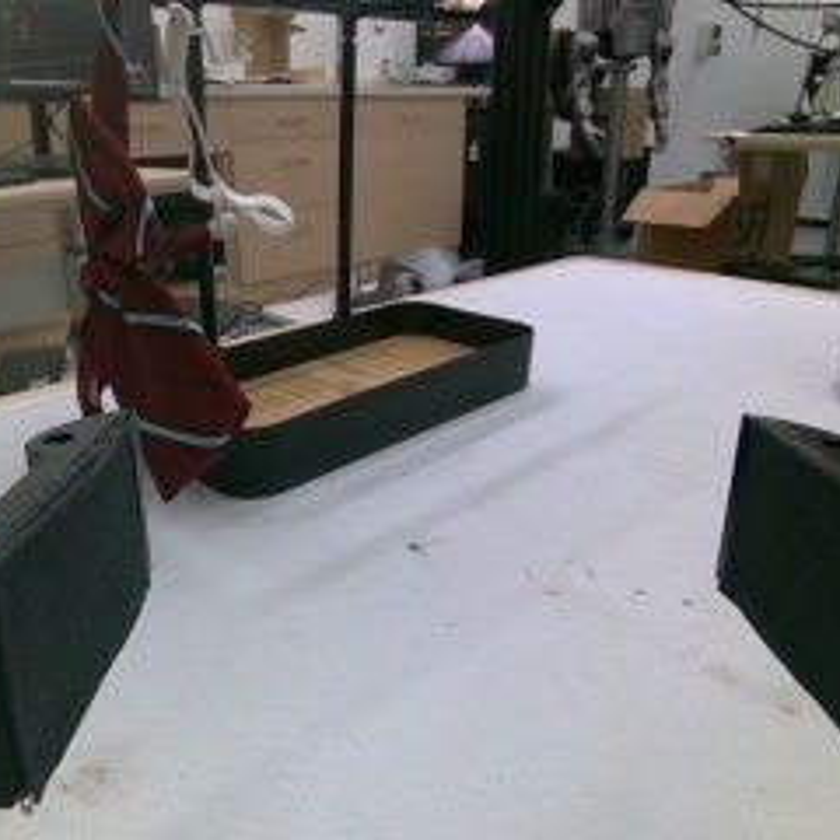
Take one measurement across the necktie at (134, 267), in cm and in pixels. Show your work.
Physical size ~ 15.1 cm
Edge pixels: (94, 71), (181, 489)
Apparent size = sqrt((181 - 94)**2 + (489 - 71)**2) = 427 px
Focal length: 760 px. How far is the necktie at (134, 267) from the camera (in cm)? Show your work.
Depth = focal length * physical size / apparent size = 760 * 15.1 / 427 = 26.9 cm
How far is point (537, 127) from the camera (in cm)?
149.0
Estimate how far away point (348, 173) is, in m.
0.409
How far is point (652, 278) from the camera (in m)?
0.662
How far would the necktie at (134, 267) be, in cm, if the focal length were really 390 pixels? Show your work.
Depth = focal length * physical size / apparent size = 390 * 15.1 / 427 = 13.8 cm
